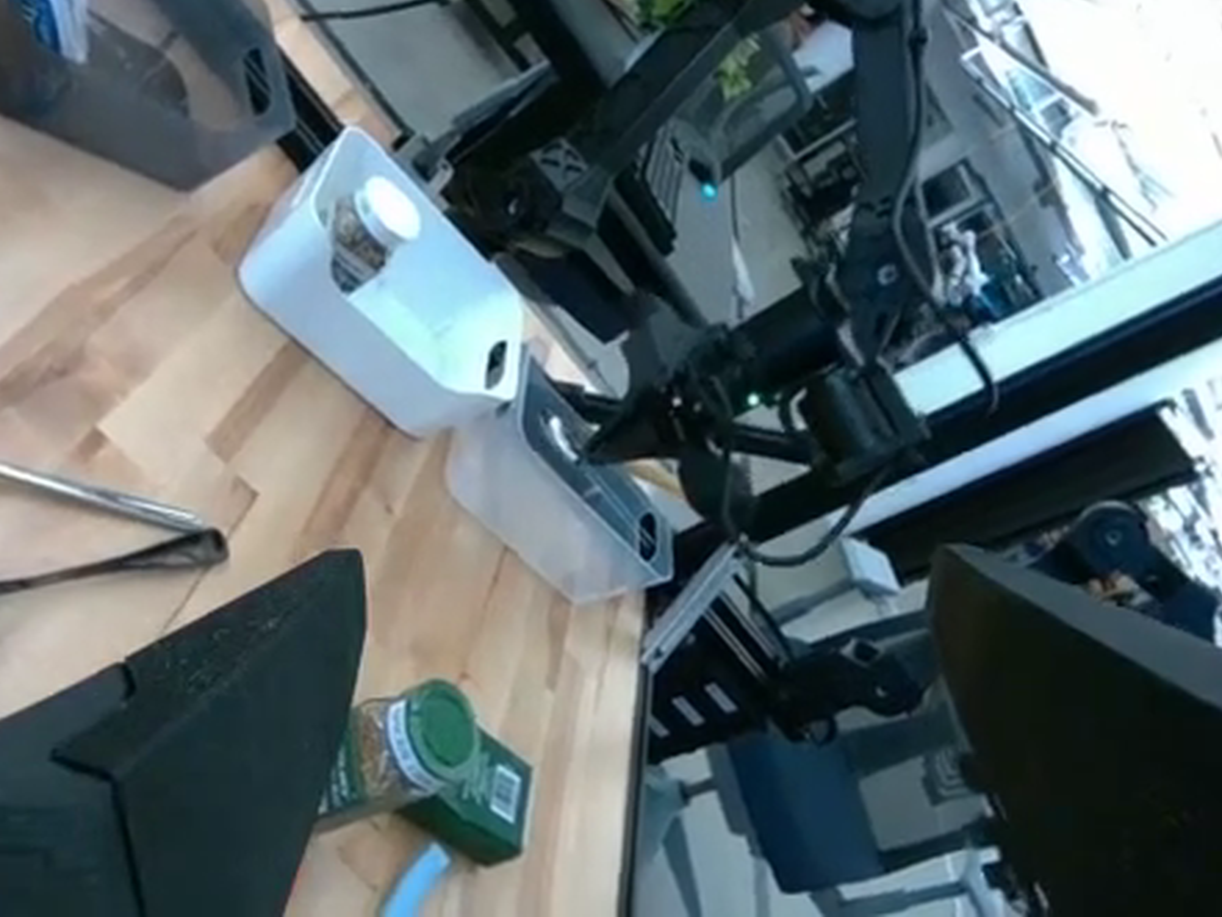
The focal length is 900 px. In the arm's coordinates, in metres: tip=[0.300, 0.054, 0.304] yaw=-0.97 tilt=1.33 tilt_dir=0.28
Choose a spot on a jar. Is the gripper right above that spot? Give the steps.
Jar: pixel (411, 746)
Spot straight below the gripper: left of the picture
Error right in the picture: about 0.158 m
Error up in the picture: about 0.116 m
Picture right, in the arm's axes = (cos(yaw), sin(yaw)) = (cos(-0.97), sin(-0.97)) = (0.565, -0.825)
Picture up, in the arm's axes = (-sin(yaw), cos(yaw)) = (0.825, 0.565)
Move = error right * picture right + error up * picture up = 0.158 * (0.565, -0.825) + 0.116 * (0.825, 0.565) = (0.185, -0.065) m
New position = tip + move = (0.300, 0.054) + (0.185, -0.065) = (0.485, -0.011) m
Distance to move = sqrt(0.185^2 + (-0.065)^2) = 0.196 m
Lined up (within 0.02 m)? 0.196 >= 0.02, so no
